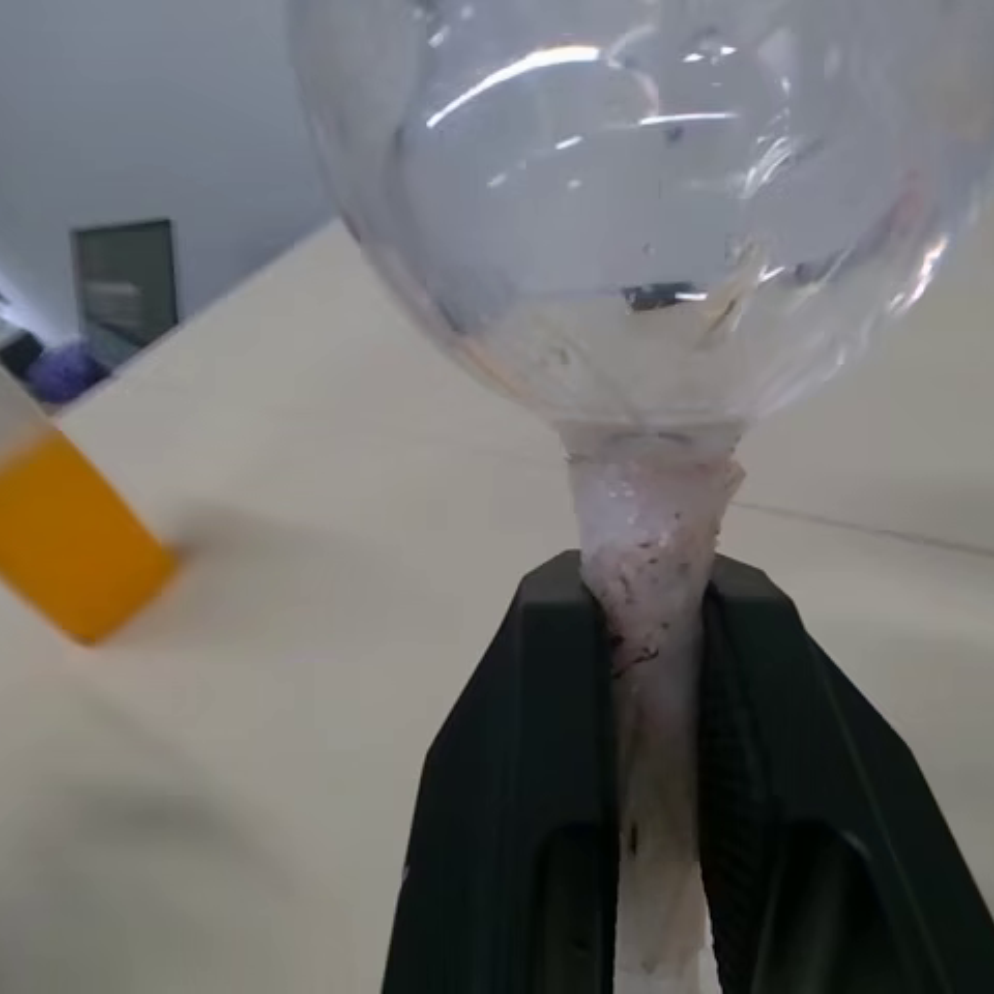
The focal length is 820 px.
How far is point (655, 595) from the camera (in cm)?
7.6
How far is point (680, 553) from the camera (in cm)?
7.6
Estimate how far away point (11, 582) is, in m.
0.35
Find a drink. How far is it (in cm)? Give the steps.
Location: (100, 558)
Edge pixels: (9, 582), (107, 484)
Span in pixels = √((107 − 9)² + (582 − 484)²) = 139 px
True span ≈ 5.7 cm
Depth = focal length × true span ÷ span in pixels = 820 × 5.7 ÷ 139 = 33.6 cm
